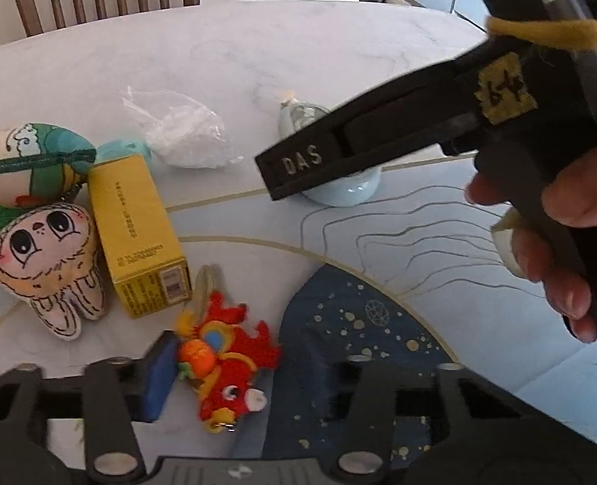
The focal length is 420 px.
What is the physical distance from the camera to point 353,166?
0.378ft

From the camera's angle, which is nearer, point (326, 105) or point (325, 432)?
point (325, 432)

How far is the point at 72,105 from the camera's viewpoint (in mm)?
266

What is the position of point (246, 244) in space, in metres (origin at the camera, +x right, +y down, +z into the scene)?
(-0.026, 0.001, 0.203)

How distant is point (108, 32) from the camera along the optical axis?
347mm

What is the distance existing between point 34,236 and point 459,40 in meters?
0.453

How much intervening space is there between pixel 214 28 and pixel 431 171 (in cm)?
24.8

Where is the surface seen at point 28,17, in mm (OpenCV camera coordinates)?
(-600, -528, 707)

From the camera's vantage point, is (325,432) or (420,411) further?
(325,432)

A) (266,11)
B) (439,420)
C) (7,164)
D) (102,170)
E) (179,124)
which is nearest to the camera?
(439,420)

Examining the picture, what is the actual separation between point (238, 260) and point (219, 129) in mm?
76

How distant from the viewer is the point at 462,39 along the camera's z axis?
41.4 cm

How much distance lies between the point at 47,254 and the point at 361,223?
153 millimetres

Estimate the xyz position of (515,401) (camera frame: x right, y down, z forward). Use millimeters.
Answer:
(49, 34, 78)

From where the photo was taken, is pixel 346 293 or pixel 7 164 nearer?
pixel 7 164

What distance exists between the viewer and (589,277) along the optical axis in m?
0.109

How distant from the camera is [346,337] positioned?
0.178 meters

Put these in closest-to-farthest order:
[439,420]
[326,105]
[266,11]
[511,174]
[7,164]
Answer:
1. [439,420]
2. [511,174]
3. [7,164]
4. [326,105]
5. [266,11]

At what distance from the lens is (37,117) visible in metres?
0.255

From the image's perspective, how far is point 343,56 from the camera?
1.117 feet

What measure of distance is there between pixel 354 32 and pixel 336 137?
32.1cm

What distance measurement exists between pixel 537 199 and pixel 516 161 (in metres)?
0.014

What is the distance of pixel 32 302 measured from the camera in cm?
14.3
